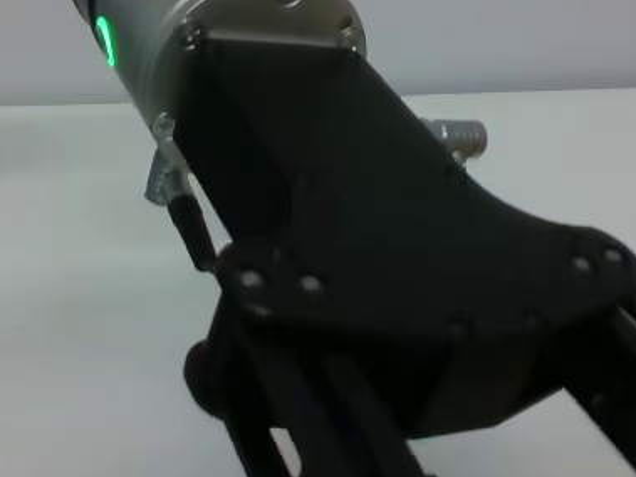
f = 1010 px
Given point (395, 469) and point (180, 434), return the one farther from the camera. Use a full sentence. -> Between point (395, 469) and point (180, 434), the more distant from the lens is point (180, 434).
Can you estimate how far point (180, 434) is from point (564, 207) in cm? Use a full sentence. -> The real-world distance between point (564, 207) and point (180, 434) is approximately 29.4 centimeters.
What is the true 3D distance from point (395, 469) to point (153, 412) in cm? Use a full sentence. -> Going straight from point (395, 469) to point (153, 412) covers 31.7 centimeters.
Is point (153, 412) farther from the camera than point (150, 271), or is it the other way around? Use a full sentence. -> Between point (153, 412) and point (150, 271), the one lying at greater depth is point (150, 271).
